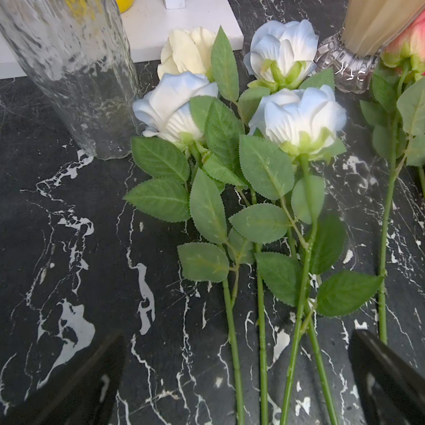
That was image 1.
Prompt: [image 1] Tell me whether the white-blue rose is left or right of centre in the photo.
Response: Right.

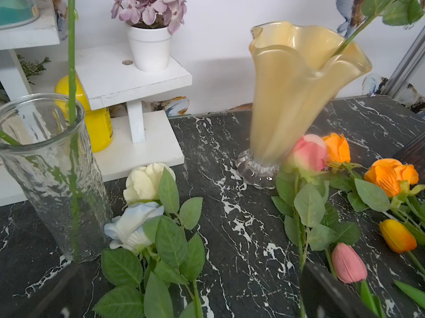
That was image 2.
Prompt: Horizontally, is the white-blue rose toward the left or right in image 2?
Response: Left.

